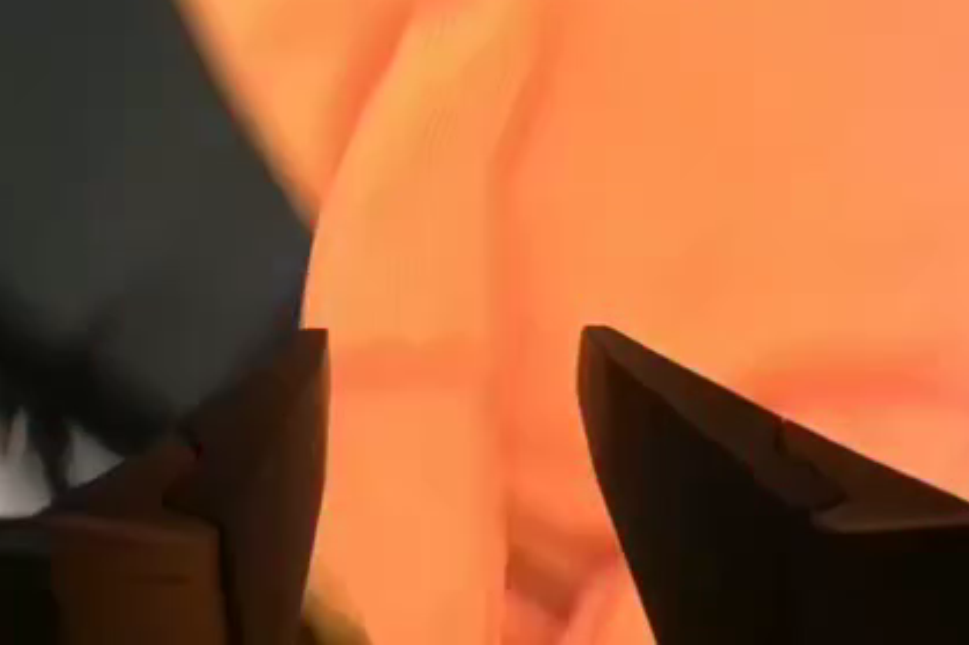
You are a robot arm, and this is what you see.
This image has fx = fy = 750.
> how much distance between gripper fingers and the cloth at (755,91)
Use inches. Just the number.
4
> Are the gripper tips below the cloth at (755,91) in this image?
yes
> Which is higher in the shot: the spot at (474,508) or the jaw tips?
the jaw tips
